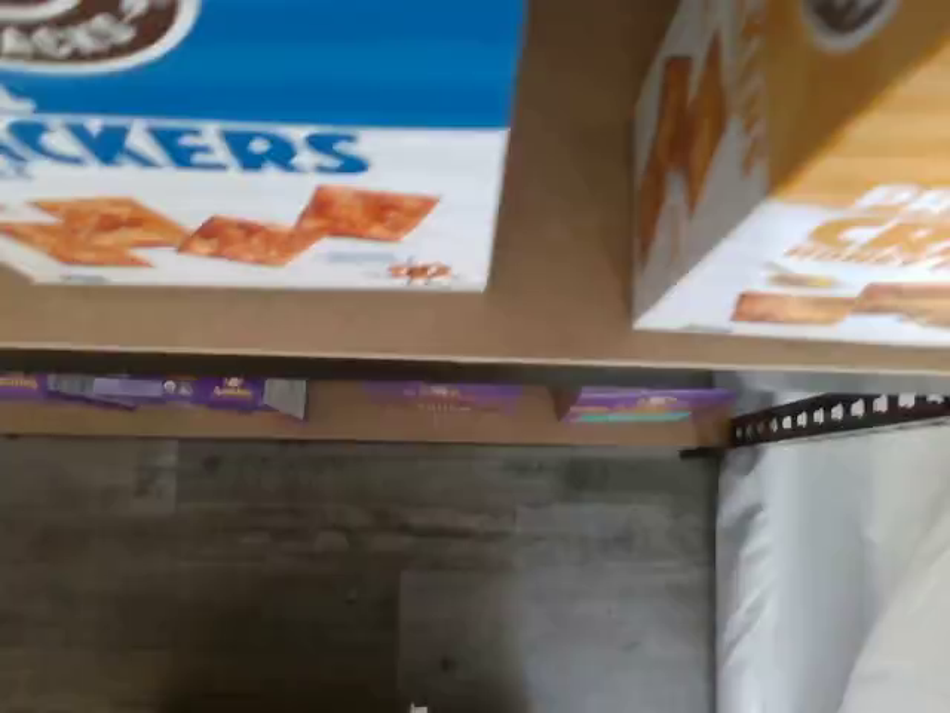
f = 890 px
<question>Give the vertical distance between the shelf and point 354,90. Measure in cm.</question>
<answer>Its height is 14.5 cm.</answer>
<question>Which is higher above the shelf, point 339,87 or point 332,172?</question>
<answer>Point 339,87 is higher.</answer>
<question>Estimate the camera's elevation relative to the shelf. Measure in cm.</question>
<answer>It's 27.9 cm up.</answer>
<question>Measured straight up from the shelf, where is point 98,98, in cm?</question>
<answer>It's 13.9 cm up.</answer>
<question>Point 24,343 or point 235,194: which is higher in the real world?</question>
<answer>It's point 235,194.</answer>
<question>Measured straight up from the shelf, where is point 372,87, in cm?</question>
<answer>It's 14.6 cm up.</answer>
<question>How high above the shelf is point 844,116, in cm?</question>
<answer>It's 16.2 cm up.</answer>
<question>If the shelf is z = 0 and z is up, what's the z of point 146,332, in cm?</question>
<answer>Its height is 0.0 cm.</answer>
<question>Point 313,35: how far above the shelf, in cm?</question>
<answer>Its height is 16.1 cm.</answer>
